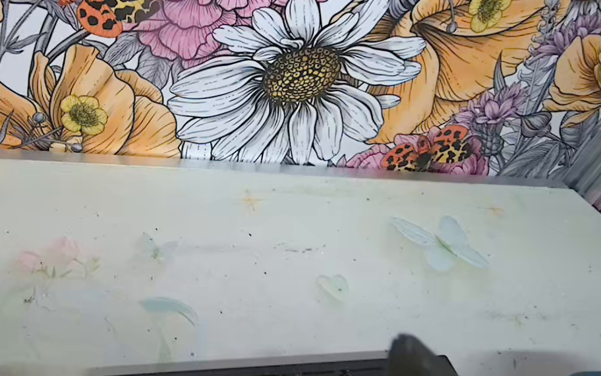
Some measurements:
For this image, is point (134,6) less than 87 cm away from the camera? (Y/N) Y
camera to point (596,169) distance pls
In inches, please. I'd estimate 35.6 in.
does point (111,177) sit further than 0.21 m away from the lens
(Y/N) Y
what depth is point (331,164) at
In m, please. Its depth is about 0.722 m.
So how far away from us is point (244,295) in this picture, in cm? Estimated at 47.3 cm.
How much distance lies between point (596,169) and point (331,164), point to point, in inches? The distance is about 18.9 in.
